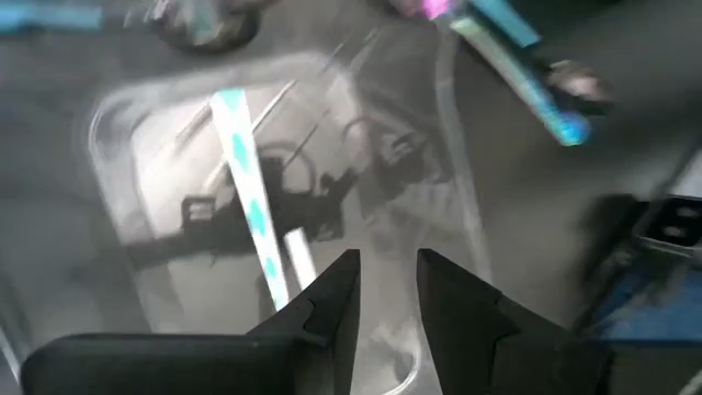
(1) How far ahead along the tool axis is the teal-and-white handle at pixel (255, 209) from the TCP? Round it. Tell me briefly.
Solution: 0.09 m from the fingertips.
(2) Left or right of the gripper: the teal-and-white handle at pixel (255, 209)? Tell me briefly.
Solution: Left!
